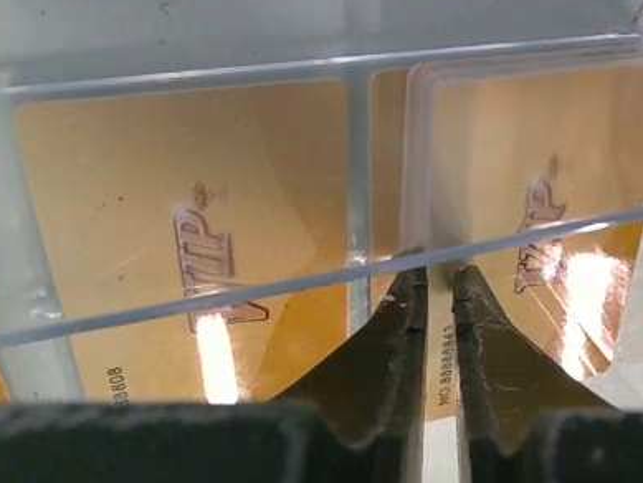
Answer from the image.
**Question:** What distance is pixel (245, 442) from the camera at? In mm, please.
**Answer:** 35 mm

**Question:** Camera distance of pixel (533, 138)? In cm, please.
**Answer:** 13.6 cm

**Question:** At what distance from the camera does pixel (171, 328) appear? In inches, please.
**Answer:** 6.0 in

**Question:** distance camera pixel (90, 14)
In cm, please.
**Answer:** 11.9 cm

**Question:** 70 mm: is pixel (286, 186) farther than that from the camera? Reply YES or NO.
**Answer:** YES

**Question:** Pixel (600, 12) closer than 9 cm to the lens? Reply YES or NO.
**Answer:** NO

